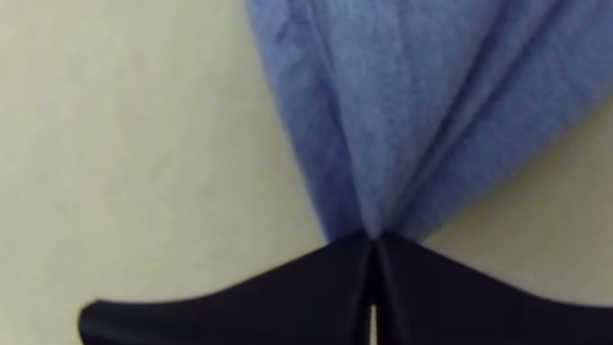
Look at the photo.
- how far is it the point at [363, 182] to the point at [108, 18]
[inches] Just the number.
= 4.7
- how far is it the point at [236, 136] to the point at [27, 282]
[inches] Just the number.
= 5.6
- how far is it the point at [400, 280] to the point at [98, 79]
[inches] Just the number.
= 5.7
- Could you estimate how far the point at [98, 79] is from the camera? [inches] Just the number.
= 6.2
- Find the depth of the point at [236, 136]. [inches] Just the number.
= 5.9
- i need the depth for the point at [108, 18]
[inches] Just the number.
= 6.1
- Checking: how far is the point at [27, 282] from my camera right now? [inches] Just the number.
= 7.2
